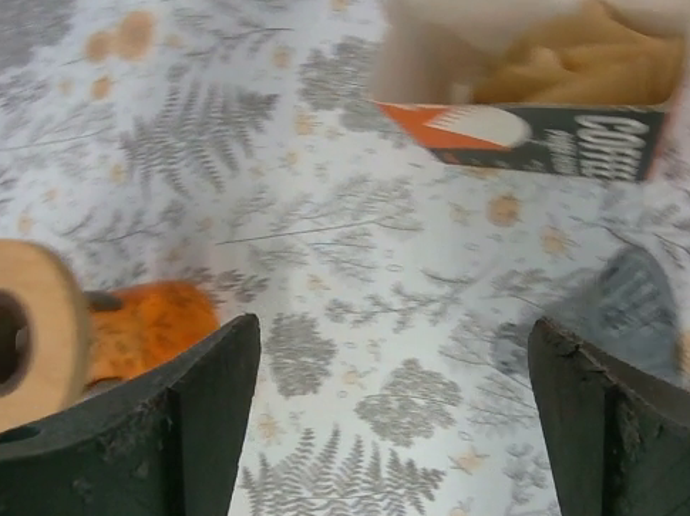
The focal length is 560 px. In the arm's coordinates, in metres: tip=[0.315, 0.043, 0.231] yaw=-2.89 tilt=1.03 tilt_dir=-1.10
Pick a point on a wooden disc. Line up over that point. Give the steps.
Wooden disc: pixel (19, 314)
Going straight down, the gripper lands at: (512, 325)
Gap right in the picture ~ -0.259 m
Gap up in the picture ~ 0.009 m
Picture right, in the arm's axes = (cos(yaw), sin(yaw)) = (cos(-2.89), sin(-2.89)) = (-0.969, -0.249)
Picture up, in the arm's axes = (-sin(yaw), cos(yaw)) = (0.249, -0.969)
Move = gap right * picture right + gap up * picture up = -0.259 * (-0.969, -0.249) + 0.009 * (0.249, -0.969) = (0.253, 0.056) m
Goal = tip + move = (0.315, 0.043) + (0.253, 0.056) = (0.568, 0.099) m
Distance to move = sqrt(0.253**2 + 0.056**2) = 0.259 m
Lined up to begin with (within 0.02 m)? 0.259 >= 0.02, so no
